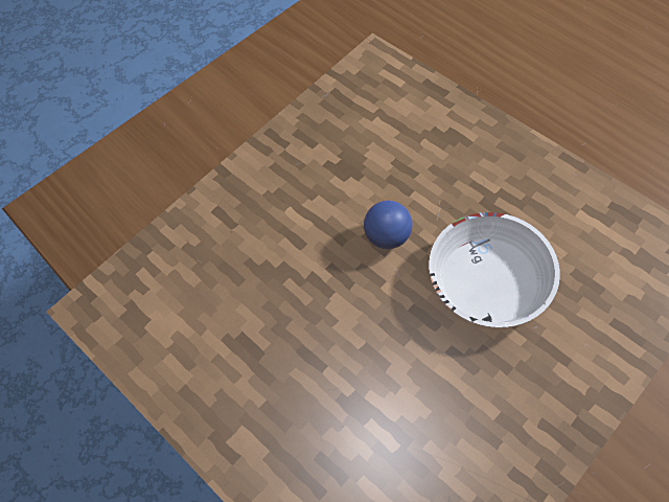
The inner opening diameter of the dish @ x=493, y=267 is 92 millimetres.
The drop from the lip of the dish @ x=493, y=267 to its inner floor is 22 millimetres.
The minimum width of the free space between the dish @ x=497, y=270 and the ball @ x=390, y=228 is 22 millimetres.
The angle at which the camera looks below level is 61°.
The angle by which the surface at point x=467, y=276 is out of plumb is 90°.
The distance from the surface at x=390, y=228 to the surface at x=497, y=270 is 94 millimetres.
